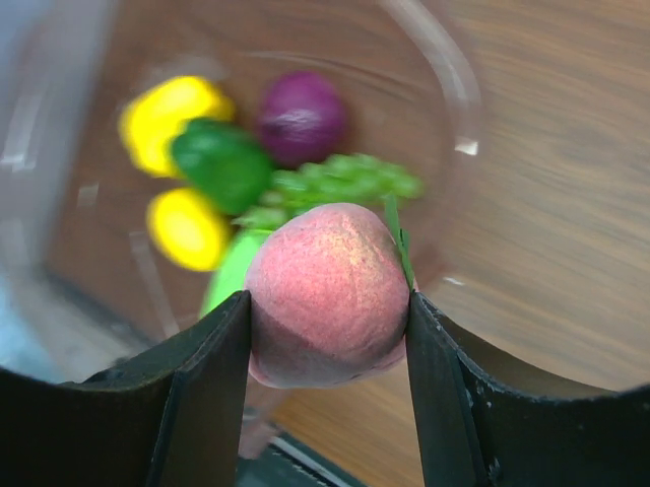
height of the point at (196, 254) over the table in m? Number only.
0.050

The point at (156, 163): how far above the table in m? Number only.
0.063

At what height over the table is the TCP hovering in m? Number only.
0.225

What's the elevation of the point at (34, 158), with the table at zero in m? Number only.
0.017

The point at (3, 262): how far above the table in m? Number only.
0.023

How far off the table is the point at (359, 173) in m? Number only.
0.050

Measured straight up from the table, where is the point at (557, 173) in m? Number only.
0.000

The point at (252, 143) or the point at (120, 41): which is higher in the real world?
point at (252, 143)

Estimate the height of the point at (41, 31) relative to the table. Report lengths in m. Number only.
0.039

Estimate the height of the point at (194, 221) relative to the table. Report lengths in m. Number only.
0.051

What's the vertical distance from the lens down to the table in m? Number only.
0.363

